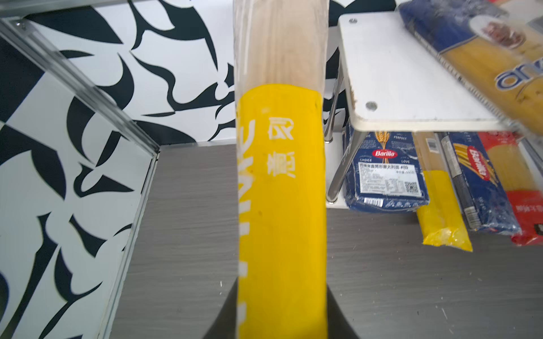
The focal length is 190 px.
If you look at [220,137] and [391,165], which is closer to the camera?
[391,165]

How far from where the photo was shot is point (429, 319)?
0.39 metres

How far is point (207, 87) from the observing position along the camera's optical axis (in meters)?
0.49

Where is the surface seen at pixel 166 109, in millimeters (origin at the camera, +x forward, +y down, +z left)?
(540, -141, 320)

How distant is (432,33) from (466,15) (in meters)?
0.04

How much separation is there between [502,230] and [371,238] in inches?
9.41

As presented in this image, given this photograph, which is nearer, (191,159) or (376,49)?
(376,49)

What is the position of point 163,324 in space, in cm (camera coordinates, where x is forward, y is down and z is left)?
(41.9, 33.8, 25.7)

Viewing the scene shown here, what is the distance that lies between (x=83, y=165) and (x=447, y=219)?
822 millimetres

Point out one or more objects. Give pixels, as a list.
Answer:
- yellow-ended spaghetti bag [282,175]

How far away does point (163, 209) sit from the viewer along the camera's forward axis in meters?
0.54

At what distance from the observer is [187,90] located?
49.4 cm

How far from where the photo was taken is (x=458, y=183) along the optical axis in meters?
0.43

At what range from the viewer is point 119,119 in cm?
52.8

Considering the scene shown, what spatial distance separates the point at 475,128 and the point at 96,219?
744 mm

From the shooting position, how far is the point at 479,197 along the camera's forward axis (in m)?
0.39

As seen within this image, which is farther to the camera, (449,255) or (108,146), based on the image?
(108,146)

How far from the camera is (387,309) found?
401 millimetres
